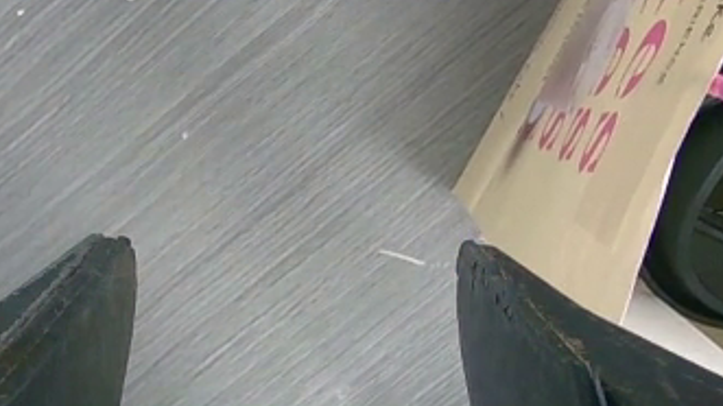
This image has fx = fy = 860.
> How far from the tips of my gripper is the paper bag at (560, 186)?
11.6 centimetres.
